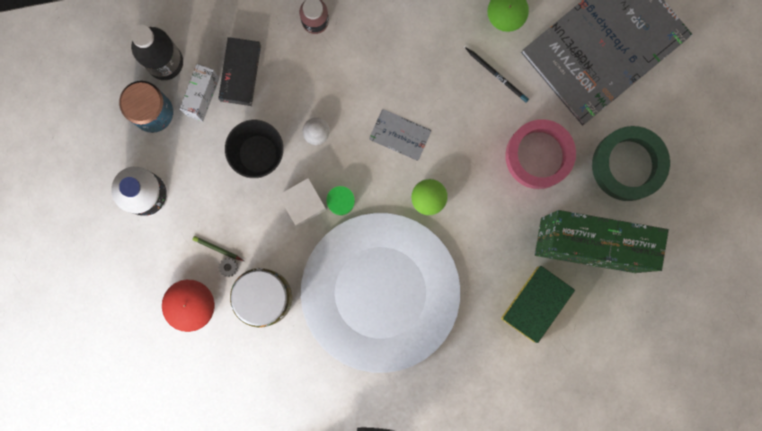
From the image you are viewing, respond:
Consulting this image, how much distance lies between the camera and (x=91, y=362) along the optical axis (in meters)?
2.248

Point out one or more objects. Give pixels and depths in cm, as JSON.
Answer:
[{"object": "pen", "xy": [497, 74], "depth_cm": 227.0}, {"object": "cube", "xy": [302, 202], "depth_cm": 221.1}]

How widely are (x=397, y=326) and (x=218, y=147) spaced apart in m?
0.399

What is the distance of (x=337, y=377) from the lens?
2250 millimetres

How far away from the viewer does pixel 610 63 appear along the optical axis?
88.80 inches

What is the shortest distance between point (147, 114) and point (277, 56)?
247mm

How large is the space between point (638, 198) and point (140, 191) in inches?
29.91

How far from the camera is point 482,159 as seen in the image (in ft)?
7.449

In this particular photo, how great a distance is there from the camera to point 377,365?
2.237 metres

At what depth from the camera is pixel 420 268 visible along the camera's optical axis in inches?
88.79

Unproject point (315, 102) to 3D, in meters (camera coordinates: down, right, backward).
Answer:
(-0.179, -0.103, -2.274)

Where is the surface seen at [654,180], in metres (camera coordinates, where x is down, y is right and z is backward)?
(-0.054, 0.423, -2.222)

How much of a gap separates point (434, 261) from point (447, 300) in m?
0.063

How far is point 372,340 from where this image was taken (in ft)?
7.374

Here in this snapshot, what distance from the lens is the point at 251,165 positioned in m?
2.263
